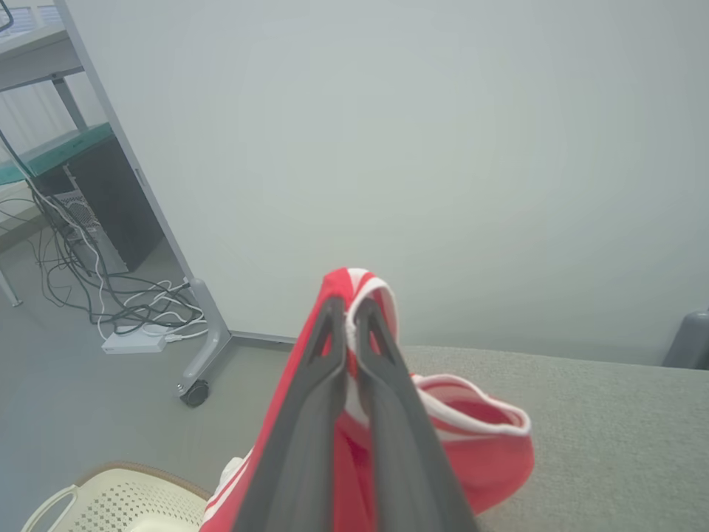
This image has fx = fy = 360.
Compute the depth of pixel (448,255) in camera coordinates. A rough figure will do. 60 centimeters
Say the depth of pixel (504,374). A rough figure will do. 35 centimeters
How far away from the viewer does pixel (682,372) sit? A rough figure will do. 31 centimeters
